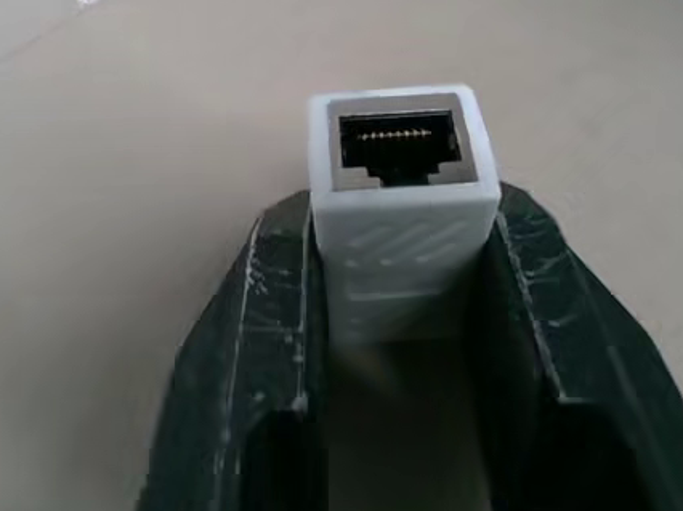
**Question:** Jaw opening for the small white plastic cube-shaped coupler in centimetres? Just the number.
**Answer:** 2.0

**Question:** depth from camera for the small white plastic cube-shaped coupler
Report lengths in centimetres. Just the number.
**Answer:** 6.9

